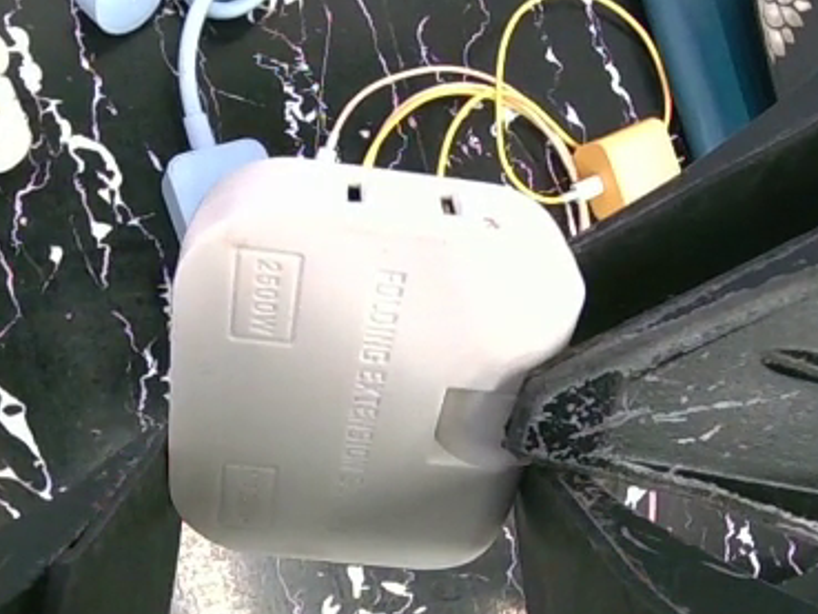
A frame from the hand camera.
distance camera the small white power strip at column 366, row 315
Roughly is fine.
In camera coordinates, the small white power strip at column 366, row 315 has a depth of 12 cm.
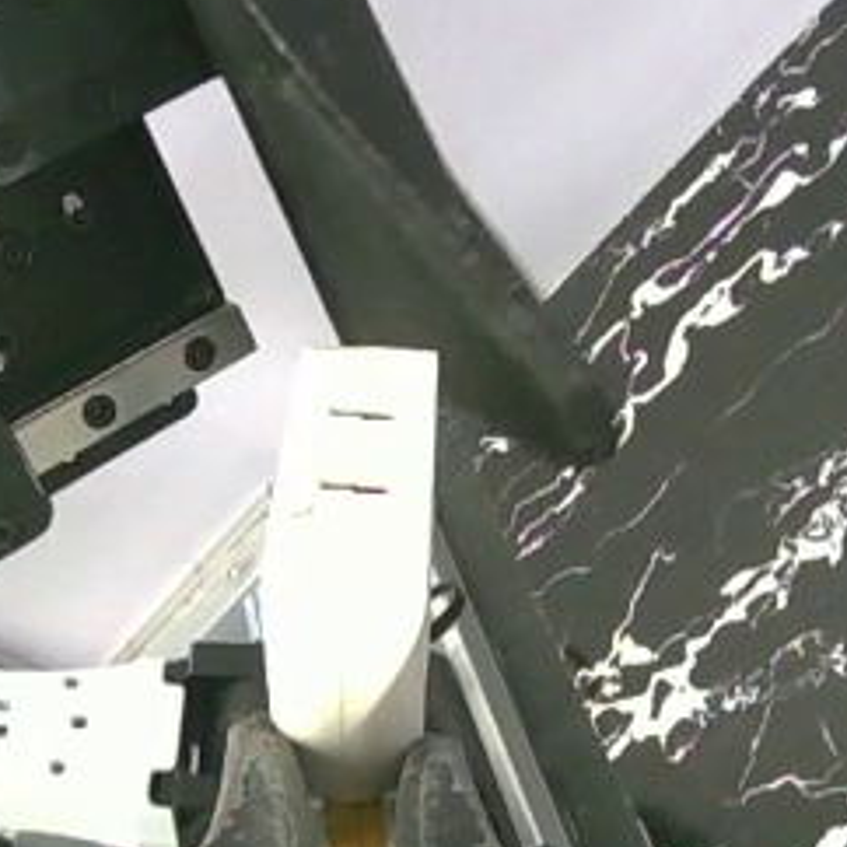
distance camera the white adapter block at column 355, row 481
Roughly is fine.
In camera coordinates, the white adapter block at column 355, row 481 has a depth of 14 cm.
